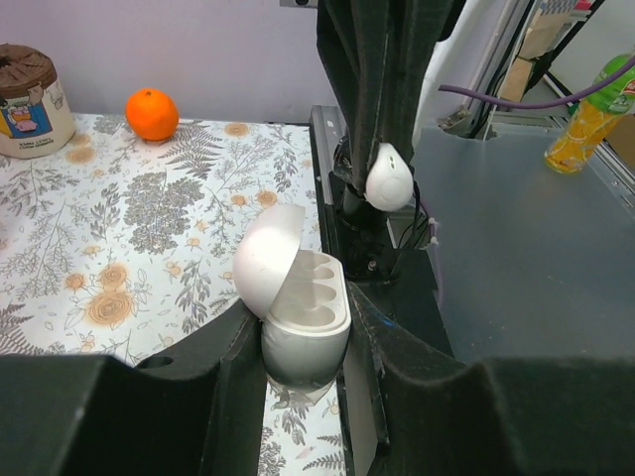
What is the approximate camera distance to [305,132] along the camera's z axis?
0.67 m

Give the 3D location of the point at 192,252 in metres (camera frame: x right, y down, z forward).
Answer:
(-0.141, 0.013, 0.470)

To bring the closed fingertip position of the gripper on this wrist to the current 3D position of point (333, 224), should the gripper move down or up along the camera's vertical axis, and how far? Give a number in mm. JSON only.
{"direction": "up", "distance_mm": 41}

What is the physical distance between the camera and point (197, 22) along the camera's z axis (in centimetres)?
58.8

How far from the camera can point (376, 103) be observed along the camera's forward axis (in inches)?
5.16

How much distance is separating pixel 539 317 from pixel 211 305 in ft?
1.26

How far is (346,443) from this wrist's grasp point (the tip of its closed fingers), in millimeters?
258

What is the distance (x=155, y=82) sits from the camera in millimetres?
650

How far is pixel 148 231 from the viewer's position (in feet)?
1.59

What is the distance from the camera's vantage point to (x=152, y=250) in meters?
0.47

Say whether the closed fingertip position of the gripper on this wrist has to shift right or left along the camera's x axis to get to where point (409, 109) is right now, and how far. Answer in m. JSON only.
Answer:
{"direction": "right", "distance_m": 0.035}

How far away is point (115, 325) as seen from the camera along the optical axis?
0.40m

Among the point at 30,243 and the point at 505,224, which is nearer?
the point at 30,243

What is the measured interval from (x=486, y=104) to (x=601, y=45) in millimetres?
2062

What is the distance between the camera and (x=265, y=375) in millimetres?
112

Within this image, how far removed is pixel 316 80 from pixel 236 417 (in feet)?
2.22

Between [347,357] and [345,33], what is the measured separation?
0.12 m

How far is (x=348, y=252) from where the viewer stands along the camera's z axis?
48.8 centimetres

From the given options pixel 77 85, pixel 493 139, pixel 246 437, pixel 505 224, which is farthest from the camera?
pixel 493 139

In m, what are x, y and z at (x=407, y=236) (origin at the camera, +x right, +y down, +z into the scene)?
(0.132, -0.007, 0.526)

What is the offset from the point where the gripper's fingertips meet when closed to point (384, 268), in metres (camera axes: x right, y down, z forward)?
(0.093, 0.015, 0.328)

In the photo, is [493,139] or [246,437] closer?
[246,437]

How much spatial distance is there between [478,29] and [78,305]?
2.299 ft

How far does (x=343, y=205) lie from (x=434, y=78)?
18.4cm

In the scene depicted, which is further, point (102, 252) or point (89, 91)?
point (89, 91)

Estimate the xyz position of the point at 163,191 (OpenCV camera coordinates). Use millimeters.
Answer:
(-202, -68, 534)

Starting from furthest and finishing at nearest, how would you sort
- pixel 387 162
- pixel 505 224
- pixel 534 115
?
pixel 534 115 > pixel 505 224 > pixel 387 162
